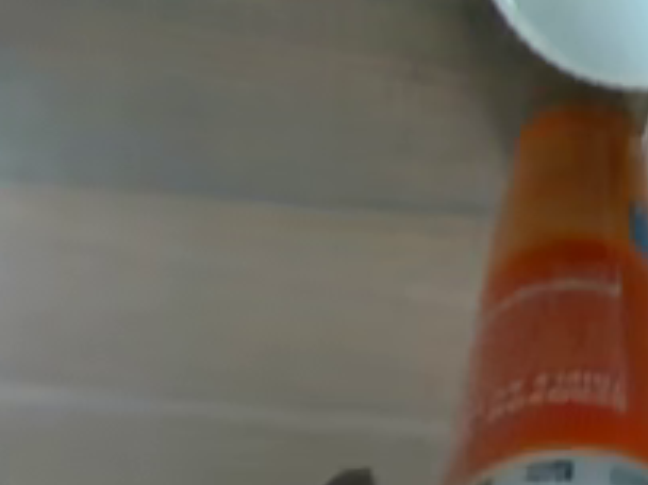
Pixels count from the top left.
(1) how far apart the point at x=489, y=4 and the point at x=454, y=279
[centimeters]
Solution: 6.1
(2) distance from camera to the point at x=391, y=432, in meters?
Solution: 0.247
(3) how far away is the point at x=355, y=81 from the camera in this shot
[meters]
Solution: 0.215
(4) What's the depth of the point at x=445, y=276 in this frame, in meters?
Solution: 0.228
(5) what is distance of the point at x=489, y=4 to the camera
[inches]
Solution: 7.9
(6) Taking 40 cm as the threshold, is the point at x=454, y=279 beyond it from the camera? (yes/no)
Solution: No
